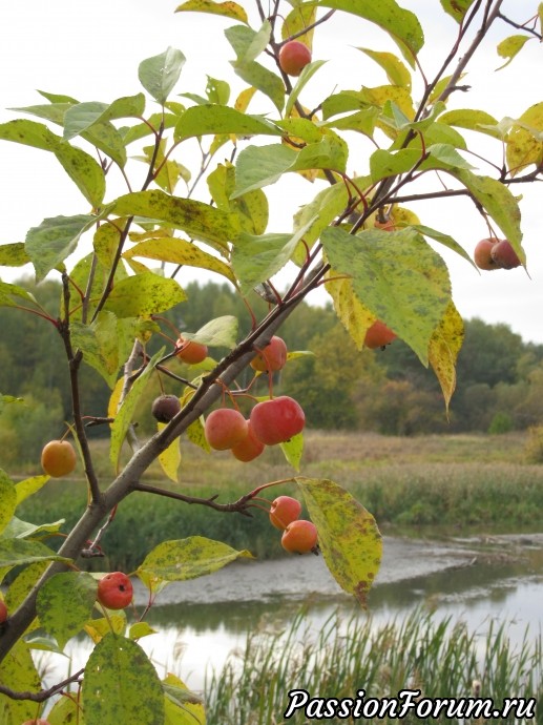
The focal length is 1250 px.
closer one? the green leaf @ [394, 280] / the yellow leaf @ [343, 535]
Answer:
the green leaf
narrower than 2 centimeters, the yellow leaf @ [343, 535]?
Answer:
nope
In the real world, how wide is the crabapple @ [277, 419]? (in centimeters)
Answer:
2.3 centimeters
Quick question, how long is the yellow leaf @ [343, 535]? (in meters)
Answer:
0.068 meters
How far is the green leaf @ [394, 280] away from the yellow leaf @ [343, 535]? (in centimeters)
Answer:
17.4 centimeters
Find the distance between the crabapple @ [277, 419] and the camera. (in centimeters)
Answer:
66.5 centimeters
